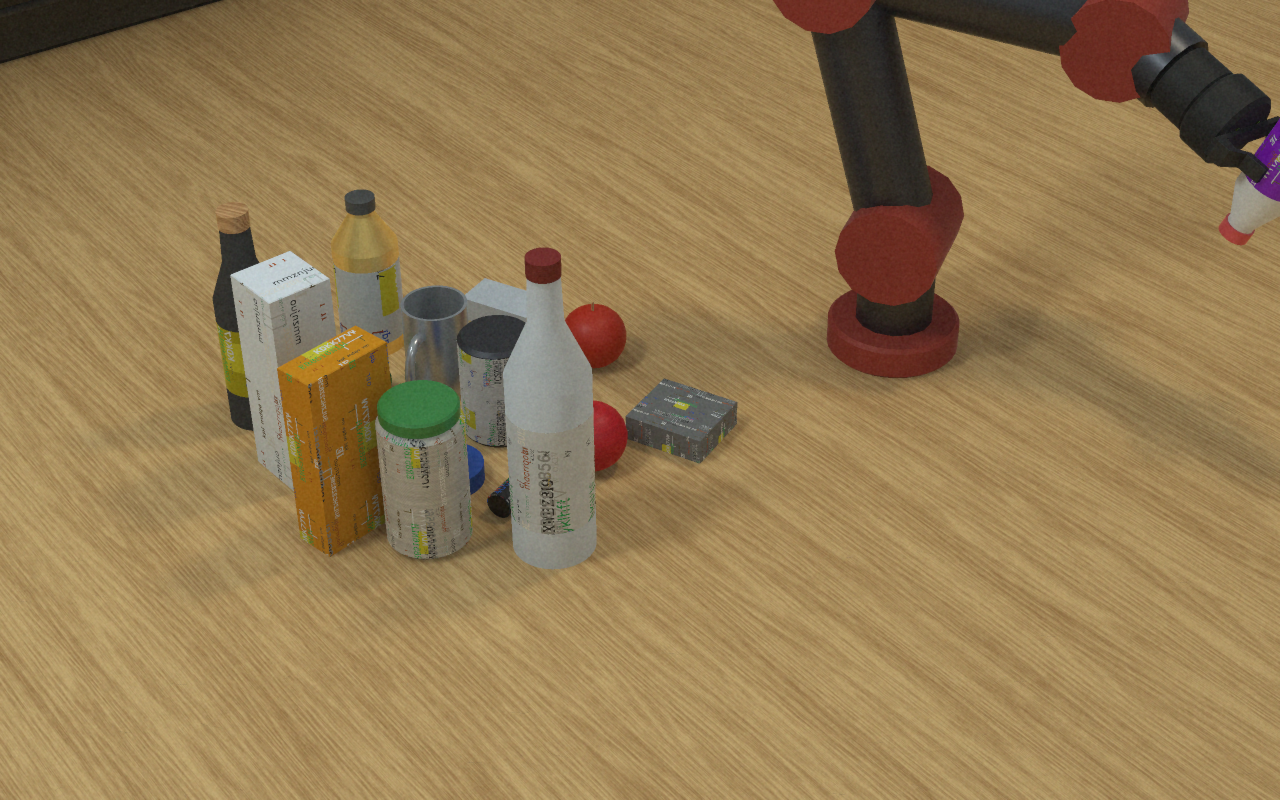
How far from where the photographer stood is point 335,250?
6.430 ft

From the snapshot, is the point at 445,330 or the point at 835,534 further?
the point at 445,330

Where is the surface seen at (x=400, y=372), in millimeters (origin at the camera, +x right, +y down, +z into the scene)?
(-245, -28, 1996)

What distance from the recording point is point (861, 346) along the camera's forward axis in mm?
1970

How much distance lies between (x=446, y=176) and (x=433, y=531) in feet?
2.364

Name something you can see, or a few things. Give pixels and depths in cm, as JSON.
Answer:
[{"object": "box", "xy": [336, 437], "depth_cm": 169.9}, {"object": "bottle", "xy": [549, 428], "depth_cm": 165.0}]

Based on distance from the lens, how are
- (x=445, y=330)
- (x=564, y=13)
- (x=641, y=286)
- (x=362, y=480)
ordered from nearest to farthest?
(x=362, y=480), (x=445, y=330), (x=641, y=286), (x=564, y=13)

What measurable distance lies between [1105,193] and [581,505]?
895mm

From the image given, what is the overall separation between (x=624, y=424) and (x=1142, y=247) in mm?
700

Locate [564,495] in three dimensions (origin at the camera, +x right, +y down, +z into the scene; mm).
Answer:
(-65, 83, 1694)

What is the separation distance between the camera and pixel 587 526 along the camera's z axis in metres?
1.732

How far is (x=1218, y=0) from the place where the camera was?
2.736 metres

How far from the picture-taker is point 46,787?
60.17 inches

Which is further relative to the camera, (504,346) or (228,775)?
(504,346)

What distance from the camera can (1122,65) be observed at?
1815mm

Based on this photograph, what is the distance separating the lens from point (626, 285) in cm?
213.0

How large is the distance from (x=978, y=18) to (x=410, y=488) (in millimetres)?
679

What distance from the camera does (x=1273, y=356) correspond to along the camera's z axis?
200.7 centimetres
